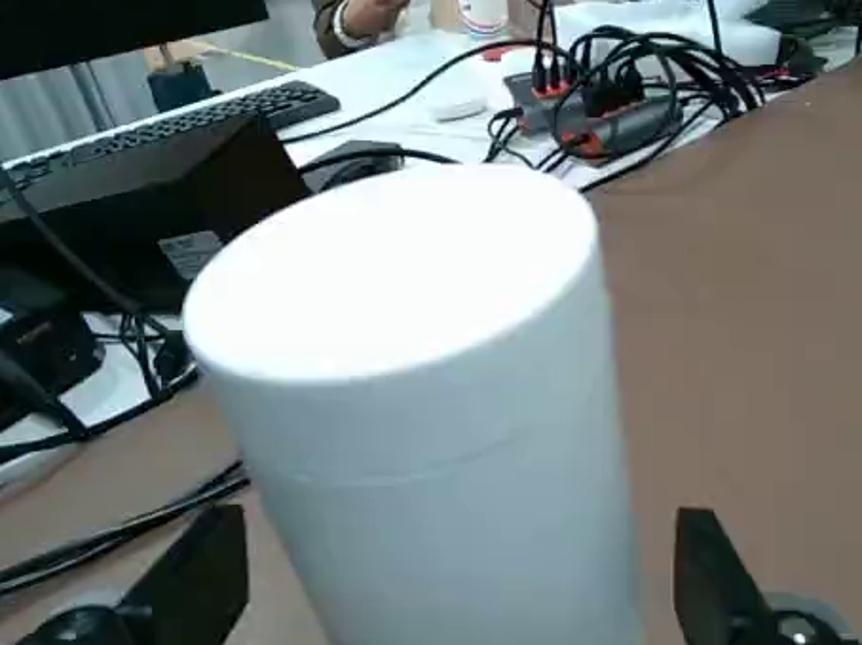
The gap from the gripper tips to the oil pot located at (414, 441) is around 0.077 meters.
